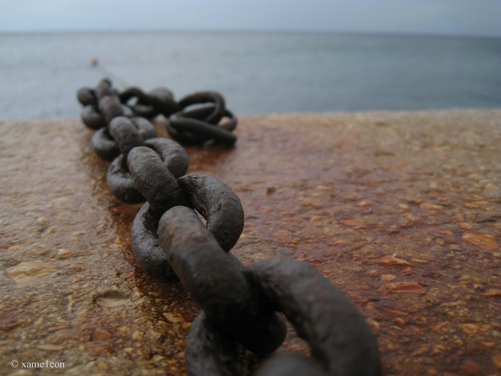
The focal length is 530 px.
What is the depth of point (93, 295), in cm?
24.2
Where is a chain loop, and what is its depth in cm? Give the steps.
Position in the image: (218, 282)
Endpoints: (163, 215), (273, 350)
Size in the image = √((273 − 163)² + (350 − 215)²) = 174 px
Real size ≈ 6.0 cm
Distance from the camera = focal length × real size ÷ size in the image = 530 × 6.0 ÷ 174 = 18.3 cm
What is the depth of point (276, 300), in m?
0.178
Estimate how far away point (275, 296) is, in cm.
17.8
